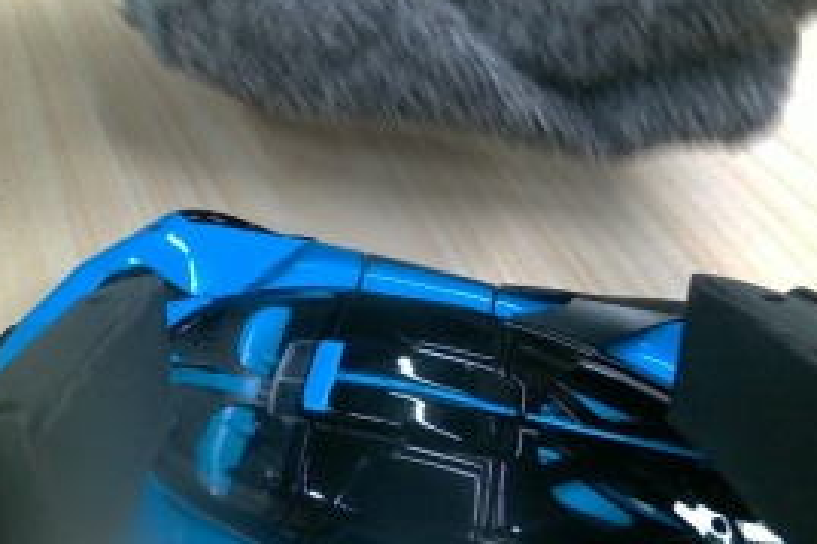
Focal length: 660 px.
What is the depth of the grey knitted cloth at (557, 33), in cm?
12.7
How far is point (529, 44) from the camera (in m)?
0.13
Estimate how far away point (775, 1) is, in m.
0.11
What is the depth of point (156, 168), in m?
0.17
